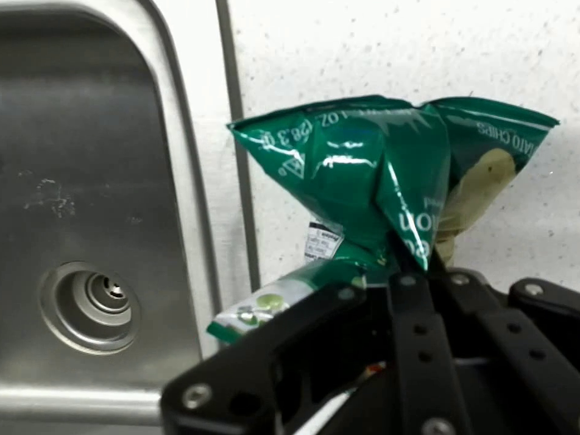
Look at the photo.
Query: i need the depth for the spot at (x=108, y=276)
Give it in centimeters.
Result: 49.2 centimetres
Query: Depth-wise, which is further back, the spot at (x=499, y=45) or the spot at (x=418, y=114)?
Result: The spot at (x=499, y=45)
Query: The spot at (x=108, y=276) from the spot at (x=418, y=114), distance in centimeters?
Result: 42.9 centimetres
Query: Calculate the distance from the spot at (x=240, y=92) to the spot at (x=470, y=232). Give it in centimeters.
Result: 16.4 centimetres
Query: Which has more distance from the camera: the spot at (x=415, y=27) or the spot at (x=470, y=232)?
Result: The spot at (x=470, y=232)
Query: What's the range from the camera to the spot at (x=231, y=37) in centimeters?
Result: 25.1 centimetres
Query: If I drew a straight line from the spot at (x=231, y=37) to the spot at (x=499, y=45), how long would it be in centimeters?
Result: 14.7 centimetres
